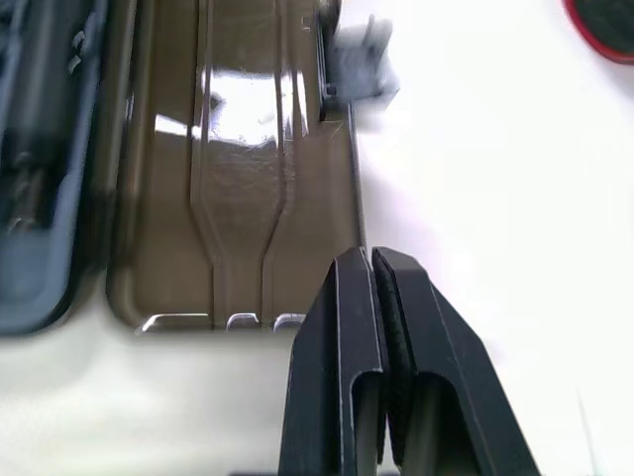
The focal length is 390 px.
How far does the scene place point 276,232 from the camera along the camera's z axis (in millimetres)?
130

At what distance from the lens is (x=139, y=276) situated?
11.9 cm

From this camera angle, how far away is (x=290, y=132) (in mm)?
144

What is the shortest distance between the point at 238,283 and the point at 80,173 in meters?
0.060

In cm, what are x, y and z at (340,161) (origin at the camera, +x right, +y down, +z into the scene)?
(1.0, -2.8, 14.4)

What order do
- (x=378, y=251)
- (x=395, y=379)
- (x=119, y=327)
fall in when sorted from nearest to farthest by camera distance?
(x=395, y=379) → (x=378, y=251) → (x=119, y=327)

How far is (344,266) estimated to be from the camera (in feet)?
0.262

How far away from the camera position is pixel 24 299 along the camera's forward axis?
0.105 meters

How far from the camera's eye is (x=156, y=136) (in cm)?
13.5

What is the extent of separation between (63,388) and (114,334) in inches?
0.75

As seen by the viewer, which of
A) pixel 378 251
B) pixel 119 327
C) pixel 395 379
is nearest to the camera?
pixel 395 379

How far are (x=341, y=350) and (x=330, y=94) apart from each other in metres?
0.110

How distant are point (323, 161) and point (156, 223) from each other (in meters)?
0.062

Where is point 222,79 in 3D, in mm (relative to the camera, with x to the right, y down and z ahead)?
(-33, -59, 145)

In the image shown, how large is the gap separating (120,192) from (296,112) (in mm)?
68

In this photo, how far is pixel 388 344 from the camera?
0.065 metres

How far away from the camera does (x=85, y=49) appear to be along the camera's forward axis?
13.5 centimetres

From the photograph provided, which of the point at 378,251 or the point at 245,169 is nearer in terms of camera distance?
the point at 378,251

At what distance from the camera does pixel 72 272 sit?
0.371 ft

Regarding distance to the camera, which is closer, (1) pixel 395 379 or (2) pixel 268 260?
(1) pixel 395 379

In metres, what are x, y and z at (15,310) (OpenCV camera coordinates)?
(-0.080, 0.020, 0.104)

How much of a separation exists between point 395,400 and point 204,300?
0.244 ft

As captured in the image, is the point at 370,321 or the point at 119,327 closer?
the point at 370,321
